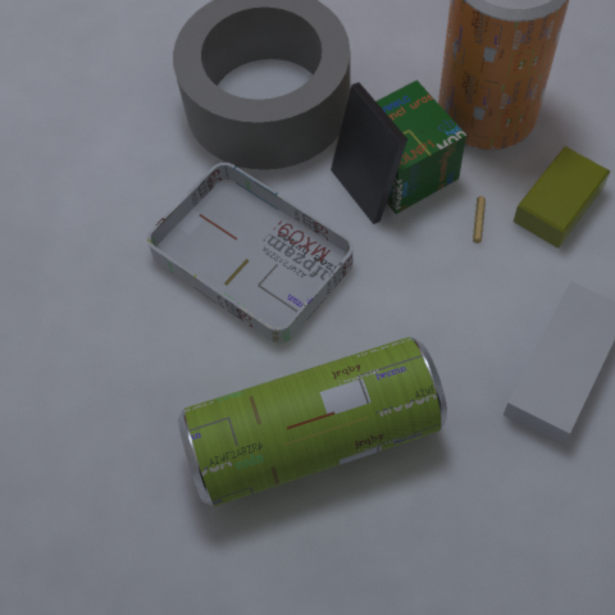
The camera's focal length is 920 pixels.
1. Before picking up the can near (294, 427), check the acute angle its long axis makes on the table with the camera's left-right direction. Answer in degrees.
18°.
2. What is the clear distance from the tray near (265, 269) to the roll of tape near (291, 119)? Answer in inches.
0.4 in.
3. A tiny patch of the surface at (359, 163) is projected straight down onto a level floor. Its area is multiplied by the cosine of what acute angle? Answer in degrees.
77°.
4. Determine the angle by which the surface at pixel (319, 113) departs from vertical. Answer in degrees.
0°.
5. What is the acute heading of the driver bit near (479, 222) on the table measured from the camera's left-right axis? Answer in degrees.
80°.
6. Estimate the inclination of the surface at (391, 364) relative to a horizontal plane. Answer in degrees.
14°.
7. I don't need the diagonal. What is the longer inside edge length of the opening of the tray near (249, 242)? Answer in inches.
4.1 in.
